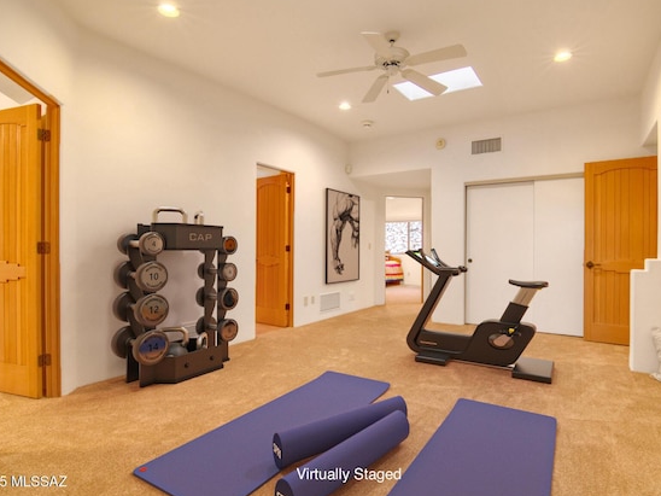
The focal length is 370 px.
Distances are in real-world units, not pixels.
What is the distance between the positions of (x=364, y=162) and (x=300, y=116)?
59.4 inches

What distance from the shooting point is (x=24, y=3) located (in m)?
2.51

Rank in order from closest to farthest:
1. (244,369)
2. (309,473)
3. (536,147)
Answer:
(309,473)
(244,369)
(536,147)

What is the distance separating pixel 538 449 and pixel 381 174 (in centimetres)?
489

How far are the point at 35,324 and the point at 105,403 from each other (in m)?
0.80

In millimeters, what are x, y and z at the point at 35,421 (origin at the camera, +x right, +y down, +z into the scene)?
(-1921, 1136, 2520)

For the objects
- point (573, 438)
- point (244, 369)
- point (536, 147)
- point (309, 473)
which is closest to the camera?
point (309, 473)

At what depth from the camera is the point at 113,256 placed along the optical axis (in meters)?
3.39

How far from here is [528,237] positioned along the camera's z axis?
16.8ft

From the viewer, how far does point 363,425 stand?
2.05 meters

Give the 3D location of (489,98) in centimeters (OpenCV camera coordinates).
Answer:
(200, -188, 453)

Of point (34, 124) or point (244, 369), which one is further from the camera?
point (244, 369)

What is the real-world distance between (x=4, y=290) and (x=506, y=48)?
4.74 m

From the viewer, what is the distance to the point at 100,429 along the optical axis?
241cm

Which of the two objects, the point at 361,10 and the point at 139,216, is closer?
the point at 361,10

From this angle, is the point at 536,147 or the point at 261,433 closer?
the point at 261,433

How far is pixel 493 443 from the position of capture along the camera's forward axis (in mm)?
2085

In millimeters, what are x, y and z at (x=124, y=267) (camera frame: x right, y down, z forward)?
(-1761, 166, 3273)

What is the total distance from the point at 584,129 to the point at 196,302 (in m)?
5.20

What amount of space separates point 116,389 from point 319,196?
3.70 meters

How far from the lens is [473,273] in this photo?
5537 mm

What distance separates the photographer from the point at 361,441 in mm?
1804

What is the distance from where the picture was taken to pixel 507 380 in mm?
3134
